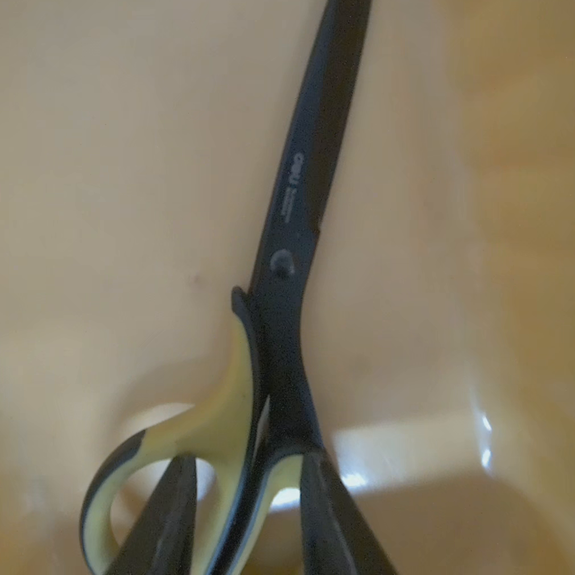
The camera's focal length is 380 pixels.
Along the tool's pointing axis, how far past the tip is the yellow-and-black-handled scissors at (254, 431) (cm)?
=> 0.5
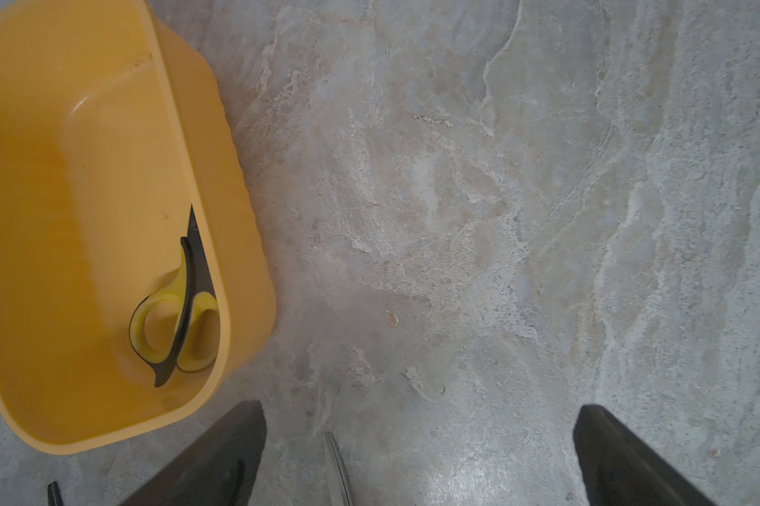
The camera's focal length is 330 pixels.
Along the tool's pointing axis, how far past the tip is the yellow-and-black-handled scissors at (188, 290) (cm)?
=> 12.5
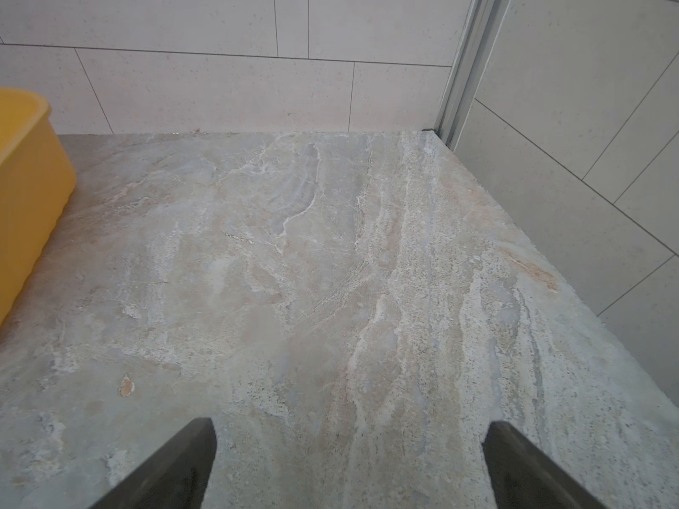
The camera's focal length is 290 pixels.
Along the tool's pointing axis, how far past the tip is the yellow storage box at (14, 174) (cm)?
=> 13.2
